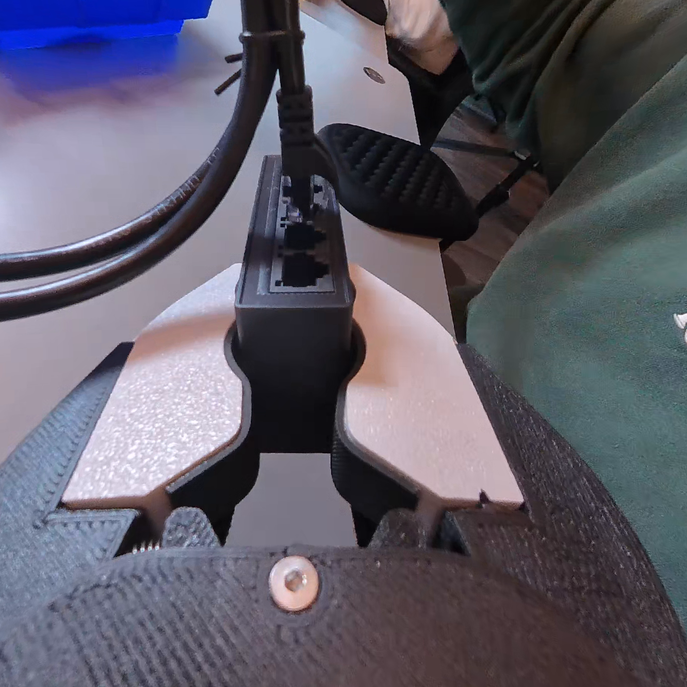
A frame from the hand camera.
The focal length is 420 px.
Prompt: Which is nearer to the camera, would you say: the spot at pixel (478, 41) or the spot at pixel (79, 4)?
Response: The spot at pixel (79, 4)

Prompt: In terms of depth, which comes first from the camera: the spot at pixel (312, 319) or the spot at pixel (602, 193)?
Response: The spot at pixel (312, 319)

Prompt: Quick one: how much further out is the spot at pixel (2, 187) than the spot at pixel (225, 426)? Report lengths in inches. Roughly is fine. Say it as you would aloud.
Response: Five inches

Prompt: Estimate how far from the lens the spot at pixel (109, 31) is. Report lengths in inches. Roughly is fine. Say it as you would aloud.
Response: Eleven inches

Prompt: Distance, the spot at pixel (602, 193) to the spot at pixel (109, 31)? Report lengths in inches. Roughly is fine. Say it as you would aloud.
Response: Fifteen inches

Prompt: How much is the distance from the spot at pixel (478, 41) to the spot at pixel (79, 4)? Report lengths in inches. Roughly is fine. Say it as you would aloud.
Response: Thirteen inches

